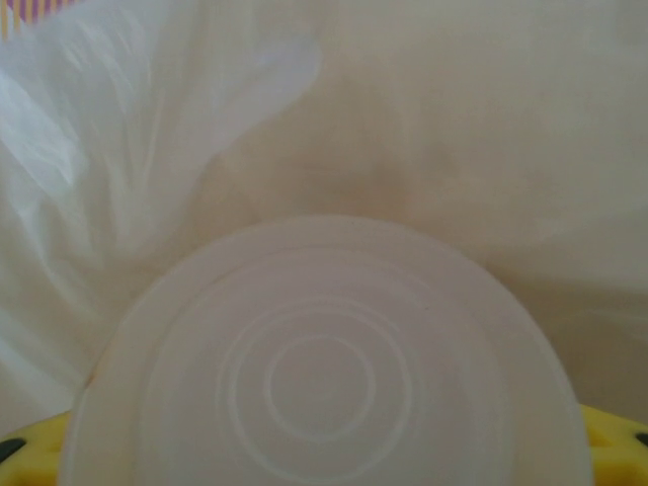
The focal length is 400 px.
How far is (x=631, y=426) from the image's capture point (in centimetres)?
6.4

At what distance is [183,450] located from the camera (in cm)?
5.7

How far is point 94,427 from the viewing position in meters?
0.06

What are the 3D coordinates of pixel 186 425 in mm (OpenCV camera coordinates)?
(-20, 27, 59)

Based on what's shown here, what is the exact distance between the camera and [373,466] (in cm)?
5.5

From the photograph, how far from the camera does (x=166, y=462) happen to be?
0.185ft

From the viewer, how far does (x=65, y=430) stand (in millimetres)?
63

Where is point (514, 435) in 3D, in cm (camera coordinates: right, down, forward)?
(2.8, 2.7, 5.6)

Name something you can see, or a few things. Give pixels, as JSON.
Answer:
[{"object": "clear bottle", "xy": [324, 375]}]

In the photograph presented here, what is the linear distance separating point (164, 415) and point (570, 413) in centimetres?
6.0

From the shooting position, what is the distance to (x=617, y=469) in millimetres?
57

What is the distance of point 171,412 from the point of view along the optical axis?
0.195 ft
